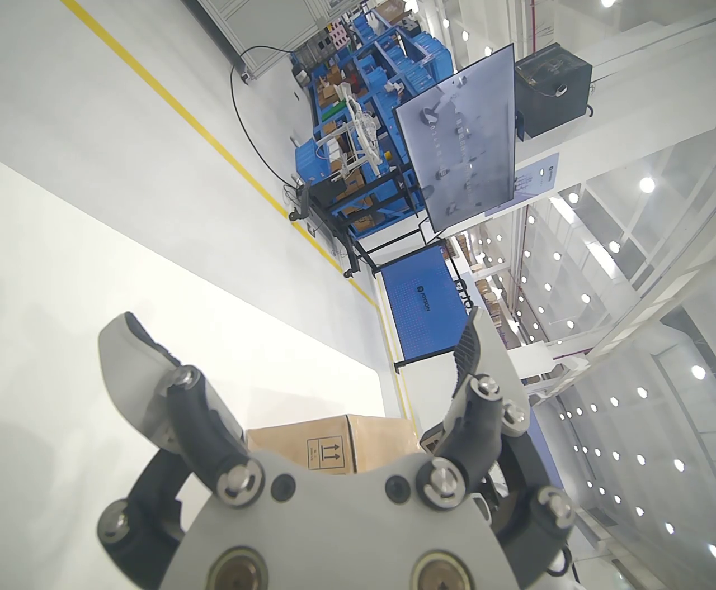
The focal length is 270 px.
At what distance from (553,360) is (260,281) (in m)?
5.886

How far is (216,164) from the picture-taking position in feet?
5.347

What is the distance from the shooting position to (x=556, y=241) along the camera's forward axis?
4872 millimetres

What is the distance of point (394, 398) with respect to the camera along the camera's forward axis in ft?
9.661

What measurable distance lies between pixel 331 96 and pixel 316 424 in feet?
16.671

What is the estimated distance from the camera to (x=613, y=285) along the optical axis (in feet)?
13.686

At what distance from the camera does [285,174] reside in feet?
8.202

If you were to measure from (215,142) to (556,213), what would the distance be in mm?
5497

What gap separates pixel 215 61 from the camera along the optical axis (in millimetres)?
2067

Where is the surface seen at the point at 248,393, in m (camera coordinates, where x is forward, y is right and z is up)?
(0.399, -0.141, -0.141)

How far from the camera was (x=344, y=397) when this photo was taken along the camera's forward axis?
667 mm

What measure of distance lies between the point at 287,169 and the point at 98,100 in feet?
5.556

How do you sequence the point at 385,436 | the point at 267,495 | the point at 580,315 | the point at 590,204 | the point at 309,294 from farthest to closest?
the point at 580,315 → the point at 590,204 → the point at 309,294 → the point at 385,436 → the point at 267,495

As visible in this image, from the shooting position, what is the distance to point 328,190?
245.9cm

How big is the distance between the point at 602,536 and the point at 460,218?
6.061 m

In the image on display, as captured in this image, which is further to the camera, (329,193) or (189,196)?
(329,193)

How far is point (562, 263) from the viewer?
4948 millimetres

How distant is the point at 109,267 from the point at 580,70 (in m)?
3.934

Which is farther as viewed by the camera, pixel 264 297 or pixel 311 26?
pixel 311 26

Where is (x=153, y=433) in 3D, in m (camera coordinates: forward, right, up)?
(0.074, -0.054, -0.038)

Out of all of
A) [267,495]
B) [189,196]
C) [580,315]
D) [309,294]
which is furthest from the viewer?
[580,315]

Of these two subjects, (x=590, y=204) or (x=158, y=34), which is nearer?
(x=158, y=34)

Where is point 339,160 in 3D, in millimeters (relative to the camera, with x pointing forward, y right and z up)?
(3013, -33, 1588)
